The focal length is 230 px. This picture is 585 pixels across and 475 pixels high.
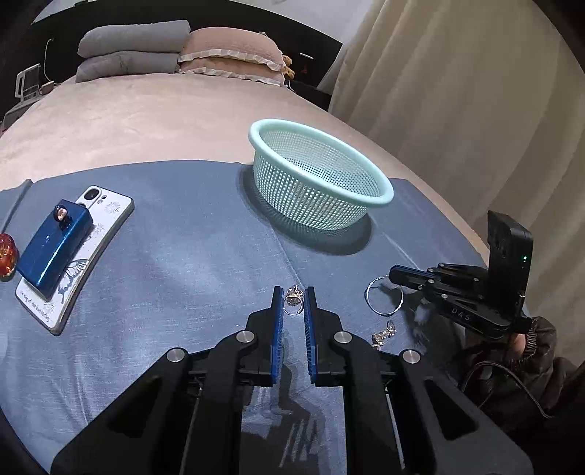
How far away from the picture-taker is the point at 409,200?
47.2 centimetres

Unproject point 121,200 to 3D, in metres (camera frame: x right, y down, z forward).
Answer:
(-0.178, -0.040, 0.185)

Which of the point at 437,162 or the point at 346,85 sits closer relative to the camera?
the point at 437,162

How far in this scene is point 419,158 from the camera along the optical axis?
44.85 inches

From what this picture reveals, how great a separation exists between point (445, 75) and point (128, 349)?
1.623m

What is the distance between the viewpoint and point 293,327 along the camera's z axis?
0.577ft

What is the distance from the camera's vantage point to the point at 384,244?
0.316m

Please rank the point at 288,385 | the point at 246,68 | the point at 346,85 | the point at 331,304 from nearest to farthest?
1. the point at 288,385
2. the point at 331,304
3. the point at 246,68
4. the point at 346,85

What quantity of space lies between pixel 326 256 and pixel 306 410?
167 millimetres

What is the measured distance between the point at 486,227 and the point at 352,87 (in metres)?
1.317

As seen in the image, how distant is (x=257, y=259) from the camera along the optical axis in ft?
0.698

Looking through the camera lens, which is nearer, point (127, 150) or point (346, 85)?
point (127, 150)

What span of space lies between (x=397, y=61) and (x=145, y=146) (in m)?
1.591

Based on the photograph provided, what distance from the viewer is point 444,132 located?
37.91 inches

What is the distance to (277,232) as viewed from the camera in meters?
0.249

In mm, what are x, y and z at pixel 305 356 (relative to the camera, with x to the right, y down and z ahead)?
(11, 93, 160)

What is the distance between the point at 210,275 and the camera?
183 millimetres
